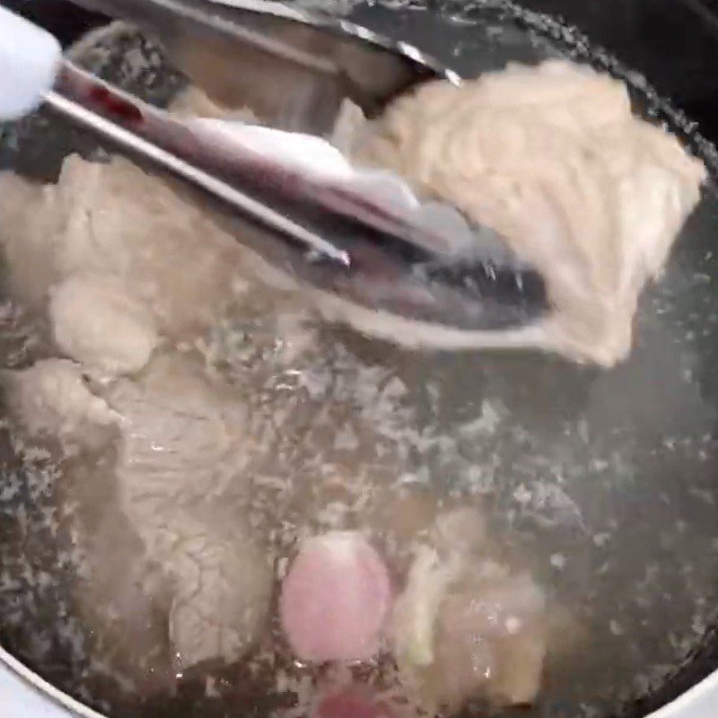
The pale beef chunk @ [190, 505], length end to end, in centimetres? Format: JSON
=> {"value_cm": 9.0}
